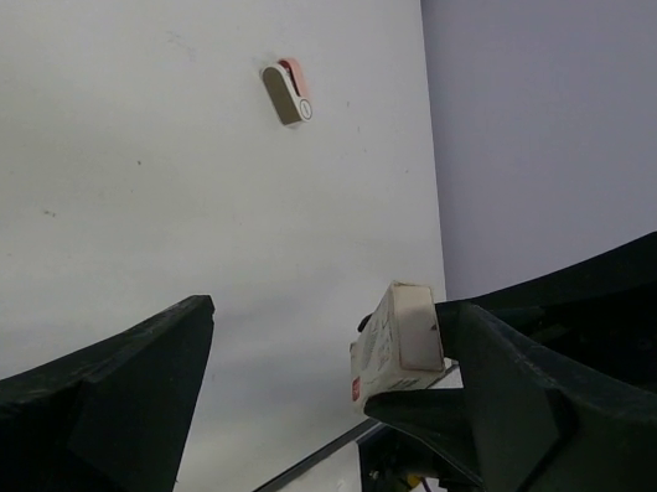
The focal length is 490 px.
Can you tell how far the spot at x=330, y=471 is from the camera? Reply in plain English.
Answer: The scene depth at the spot at x=330, y=471 is 51.4 cm.
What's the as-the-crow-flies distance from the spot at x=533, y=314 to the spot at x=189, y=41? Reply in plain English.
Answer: The distance from the spot at x=533, y=314 to the spot at x=189, y=41 is 36.1 cm.
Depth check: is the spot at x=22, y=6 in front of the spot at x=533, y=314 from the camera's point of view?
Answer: No
